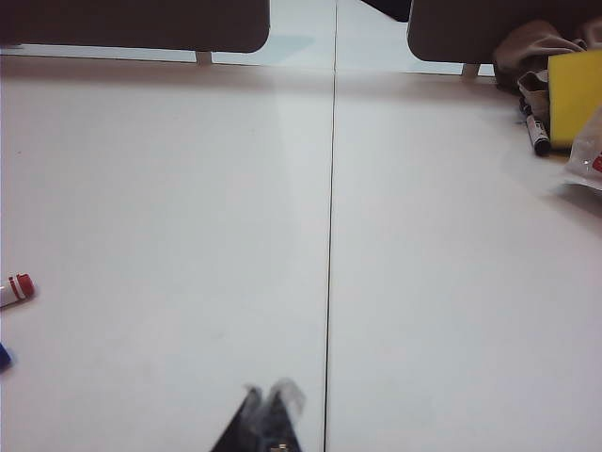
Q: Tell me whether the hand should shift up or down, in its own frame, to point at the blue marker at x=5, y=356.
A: Down
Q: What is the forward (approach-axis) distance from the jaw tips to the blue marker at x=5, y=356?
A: 93 mm
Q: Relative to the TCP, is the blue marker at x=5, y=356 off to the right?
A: No
